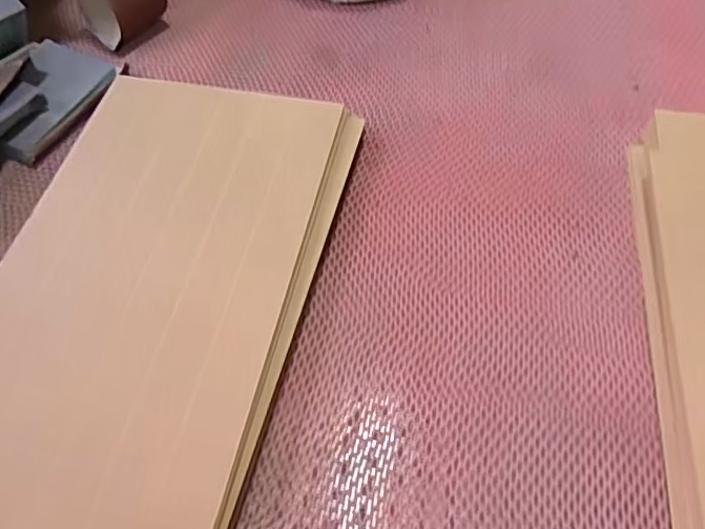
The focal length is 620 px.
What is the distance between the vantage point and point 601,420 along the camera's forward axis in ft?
1.274

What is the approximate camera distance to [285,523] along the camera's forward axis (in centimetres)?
35.4

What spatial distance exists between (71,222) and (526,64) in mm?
407

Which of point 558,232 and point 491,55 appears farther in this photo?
point 491,55

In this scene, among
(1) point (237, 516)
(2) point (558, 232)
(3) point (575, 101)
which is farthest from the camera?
(3) point (575, 101)

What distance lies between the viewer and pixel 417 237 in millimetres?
470

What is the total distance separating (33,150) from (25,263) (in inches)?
5.39

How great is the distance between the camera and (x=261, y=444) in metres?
0.372

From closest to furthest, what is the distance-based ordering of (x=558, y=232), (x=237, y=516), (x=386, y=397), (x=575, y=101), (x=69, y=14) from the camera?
(x=237, y=516) → (x=386, y=397) → (x=558, y=232) → (x=575, y=101) → (x=69, y=14)

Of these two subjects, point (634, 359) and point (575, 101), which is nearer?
point (634, 359)

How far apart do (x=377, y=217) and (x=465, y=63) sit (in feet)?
0.623

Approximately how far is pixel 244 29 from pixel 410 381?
0.390m

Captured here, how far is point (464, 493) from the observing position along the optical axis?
1.201ft

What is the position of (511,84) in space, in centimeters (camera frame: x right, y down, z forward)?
(13.7, -15.7, 55.0)

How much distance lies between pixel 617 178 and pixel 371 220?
0.624ft

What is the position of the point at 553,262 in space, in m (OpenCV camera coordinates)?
(0.143, -0.002, 0.456)

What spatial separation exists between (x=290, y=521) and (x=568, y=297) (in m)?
0.238

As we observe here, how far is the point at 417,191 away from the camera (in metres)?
0.491

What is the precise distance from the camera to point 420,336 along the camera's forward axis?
42.6 centimetres

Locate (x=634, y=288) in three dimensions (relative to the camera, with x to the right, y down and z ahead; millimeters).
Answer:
(190, 16, 436)

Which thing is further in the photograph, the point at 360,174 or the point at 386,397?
the point at 360,174

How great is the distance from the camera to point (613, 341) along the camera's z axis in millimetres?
419

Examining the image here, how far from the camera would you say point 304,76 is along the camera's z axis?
1.823 feet
